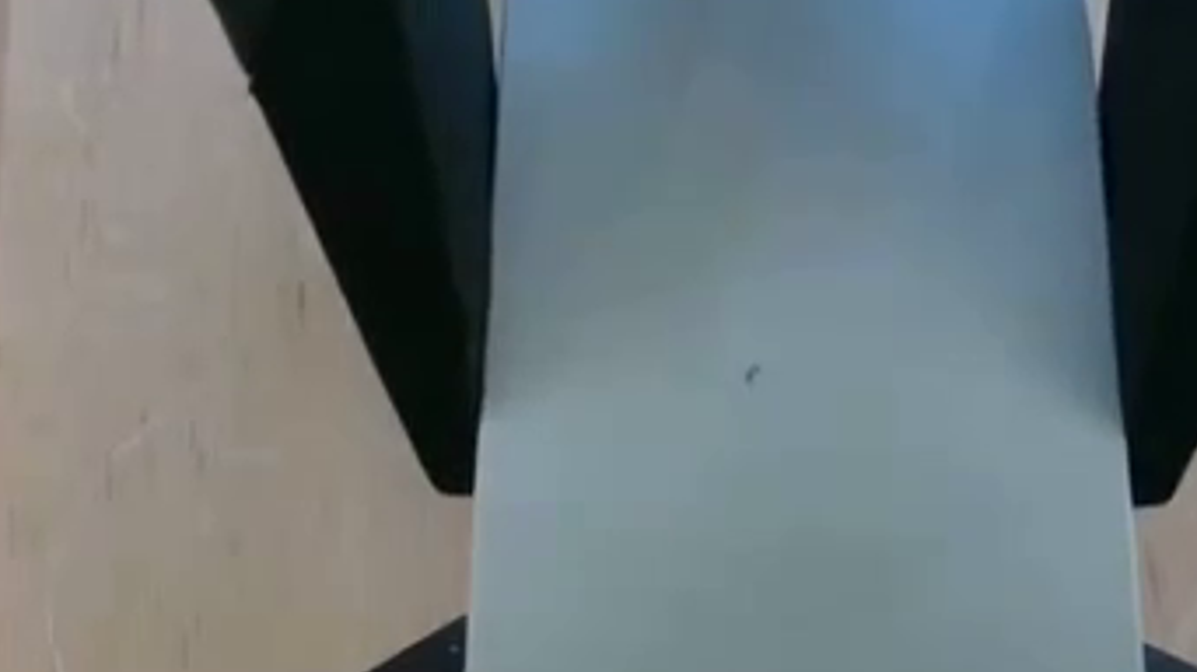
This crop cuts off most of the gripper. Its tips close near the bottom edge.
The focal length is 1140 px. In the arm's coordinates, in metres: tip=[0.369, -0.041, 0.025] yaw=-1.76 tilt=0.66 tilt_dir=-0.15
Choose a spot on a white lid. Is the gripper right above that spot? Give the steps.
White lid: at (810, 495)
Where the gripper would land: (782, 666)
Gap right in the picture ~ 0.001 m
Gap up in the picture ~ 0.009 m
Picture right, in the arm's axes = (cos(yaw), sin(yaw)) = (cos(-1.76), sin(-1.76)) = (-0.188, -0.982)
Picture up, in the arm's axes = (-sin(yaw), cos(yaw)) = (0.982, -0.188)
Move = gap right * picture right + gap up * picture up = 0.001 * (-0.188, -0.982) + 0.009 * (0.982, -0.188) = (0.009, -0.003) m
New position = tip + move = (0.369, -0.041) + (0.009, -0.003) = (0.378, -0.044) m
Length of the move = sqrt(0.009**2 + (-0.003)**2) = 0.009 m
Lined up (within 0.02 m)? 0.009 < 0.02, so yes
